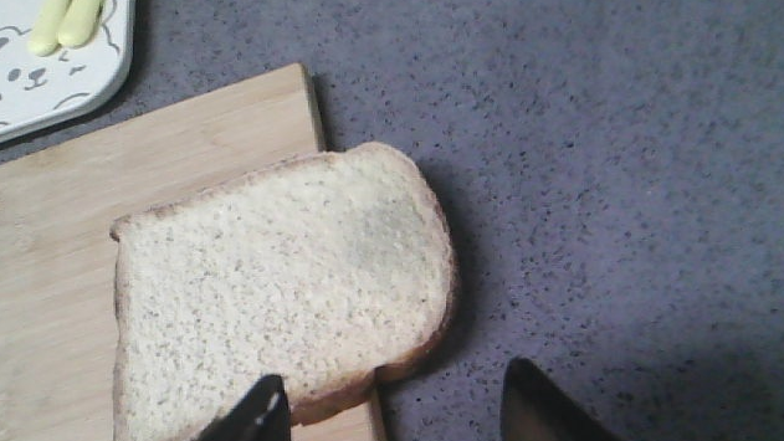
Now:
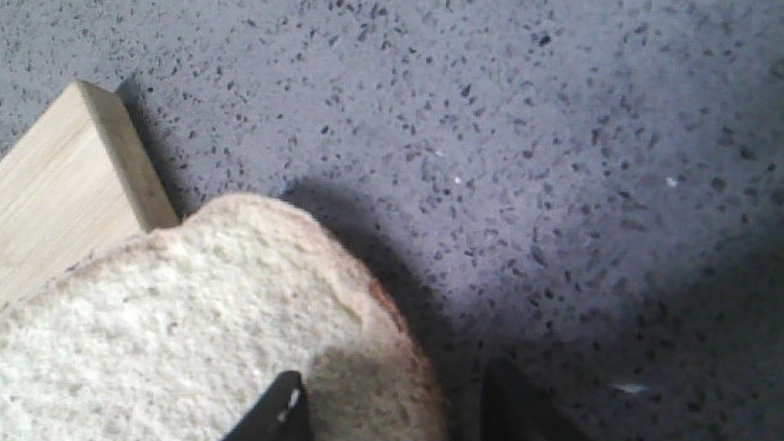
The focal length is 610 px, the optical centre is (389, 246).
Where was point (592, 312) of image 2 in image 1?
[548, 275]
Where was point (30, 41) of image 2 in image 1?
[255, 26]
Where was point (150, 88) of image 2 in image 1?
[333, 85]
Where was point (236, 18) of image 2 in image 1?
[404, 70]
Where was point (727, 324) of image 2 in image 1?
[609, 296]
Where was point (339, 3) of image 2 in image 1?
[468, 86]
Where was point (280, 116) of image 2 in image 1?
[412, 129]
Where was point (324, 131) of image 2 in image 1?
[436, 145]
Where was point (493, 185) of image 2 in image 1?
[520, 203]
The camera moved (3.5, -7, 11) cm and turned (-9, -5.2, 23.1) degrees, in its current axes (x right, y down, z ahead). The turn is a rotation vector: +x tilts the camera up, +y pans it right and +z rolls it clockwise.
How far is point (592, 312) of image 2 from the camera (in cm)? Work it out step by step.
Match in image 1: (548, 275)
Lens distortion: small
Without the rotation = (548, 275) rotated by (9, 5.2, -23.1) degrees = (589, 102)
Disparity in y = 102 - 312 = -210 px
Pixels from centre = 102 - 246 = -144 px
Depth = (focal length · move down - pixels from centre · move ahead) / disparity = (610 · (-7) - (-144) · 11) / (-210) = (-4270 - (-1584)) / (-210) = -2686 / (-210) = 12.8 cm
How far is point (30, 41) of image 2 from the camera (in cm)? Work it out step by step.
Match in image 1: (255, 26)
Lens distortion: small
Without the rotation = (255, 26) rotated by (9, 5.2, -23.1) degrees = (206, -16)
Disparity in x = 206 - 30 = 176 px
Pixels from centre = 206 - 389 = -183 px
Depth = (focal length · move right - pixels from centre · move ahead) / disparity = (610 · 3.5 - (-183) · 11) / 176 = (2135 - (-2013)) / 176 = 4148 / 176 = 23.6 cm
